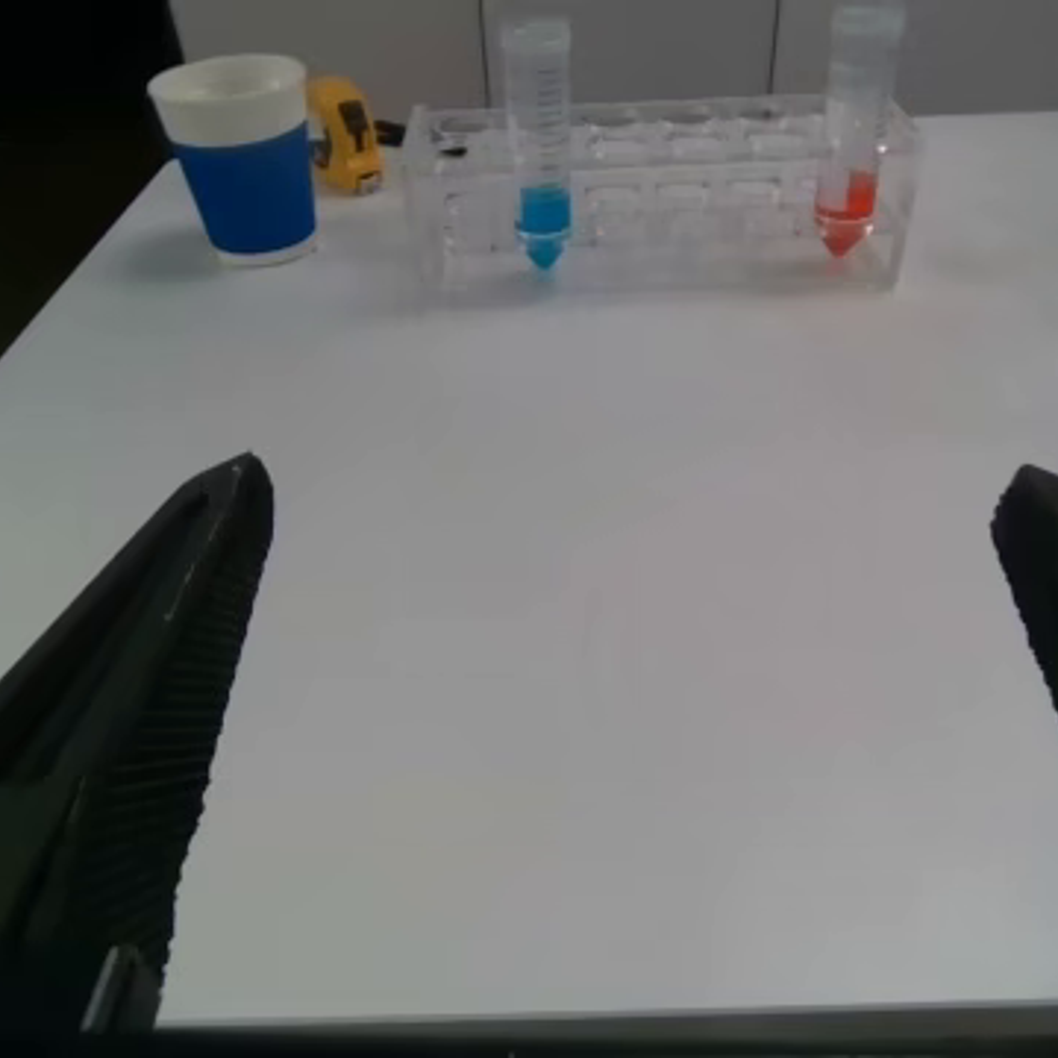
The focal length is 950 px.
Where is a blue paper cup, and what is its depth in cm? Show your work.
Pixel: (230, 101)
Edge pixels: (224, 56), (239, 262)
Size in pixels = √((239 − 224)² + (262 − 56)²) = 207 px
Real size ≈ 10.6 cm
Distance = focal length × real size / size in pixels = 950 × 10.6 / 207 = 48.6 cm
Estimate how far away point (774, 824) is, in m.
0.25
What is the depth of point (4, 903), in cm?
6.1
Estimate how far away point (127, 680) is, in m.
0.08
